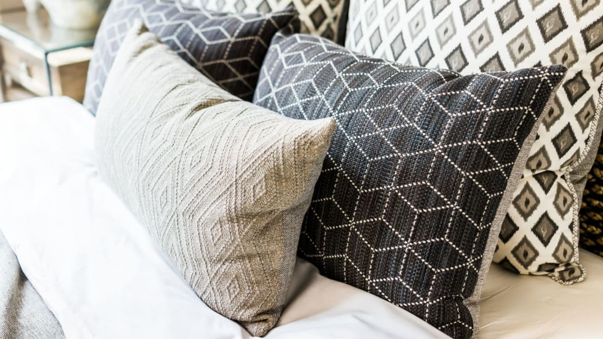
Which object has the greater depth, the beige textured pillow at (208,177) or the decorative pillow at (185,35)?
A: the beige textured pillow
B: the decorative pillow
B
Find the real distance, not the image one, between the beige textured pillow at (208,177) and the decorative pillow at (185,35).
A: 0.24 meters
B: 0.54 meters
B
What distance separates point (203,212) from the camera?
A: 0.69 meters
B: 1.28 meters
B
